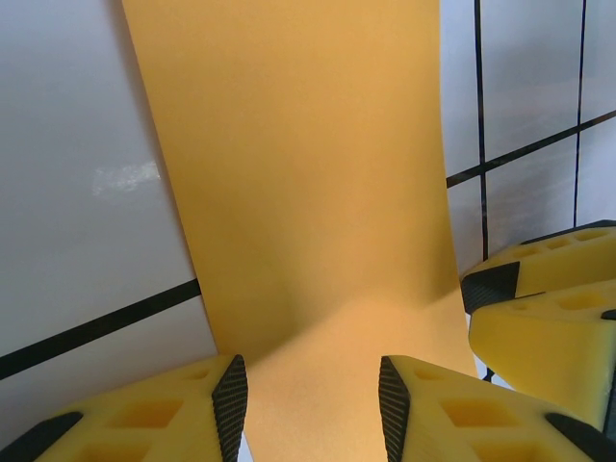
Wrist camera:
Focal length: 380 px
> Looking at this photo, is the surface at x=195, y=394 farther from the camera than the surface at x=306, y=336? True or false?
false
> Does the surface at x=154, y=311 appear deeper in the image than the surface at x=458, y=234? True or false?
false
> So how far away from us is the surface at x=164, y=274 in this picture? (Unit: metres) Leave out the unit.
0.080
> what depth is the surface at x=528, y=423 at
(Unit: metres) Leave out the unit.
0.060
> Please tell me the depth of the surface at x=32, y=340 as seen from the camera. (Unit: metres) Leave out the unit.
0.067
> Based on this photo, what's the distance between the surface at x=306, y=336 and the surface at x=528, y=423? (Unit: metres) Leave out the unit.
0.059
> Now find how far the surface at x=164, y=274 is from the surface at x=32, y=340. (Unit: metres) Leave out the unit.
0.025
